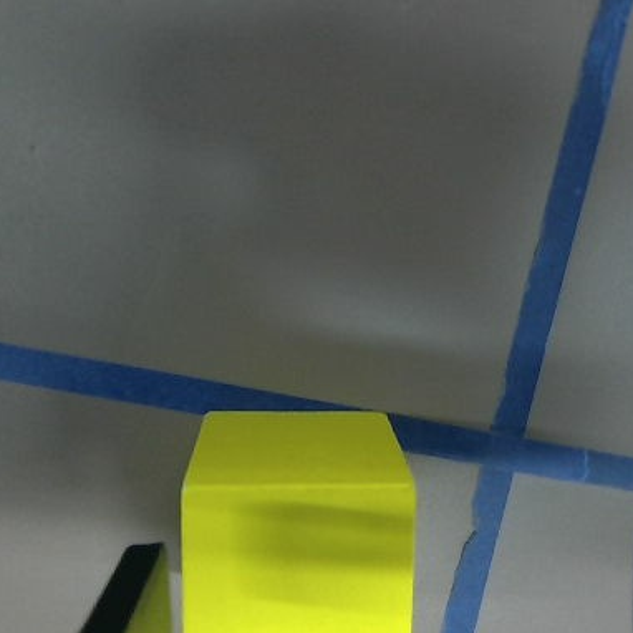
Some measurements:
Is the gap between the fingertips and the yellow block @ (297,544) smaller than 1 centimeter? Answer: no
